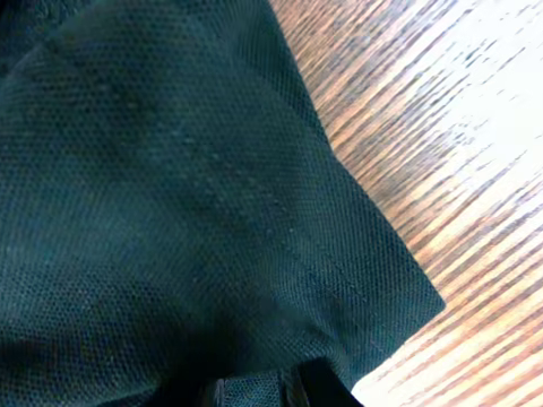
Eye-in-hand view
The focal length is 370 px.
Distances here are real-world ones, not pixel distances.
Can you estimate how far pixel x=123, y=344 is from pixel x=425, y=167? No need to be exact. Write numbers in words.
Answer:
Seventy-eight millimetres.
Can you tell how far pixel x=226, y=291 is from the camera? No need to be exact. Write numbers in words.
Answer:
Eighty millimetres.
Tell me the distance from the viewpoint to pixel x=351, y=131. No need to be exact. Write numbers in words.
Answer:
Eighty millimetres.
how far pixel x=226, y=291 from pixel x=351, y=131
No need to be exact. Write numbers in words.
Answer:
Forty-four millimetres.
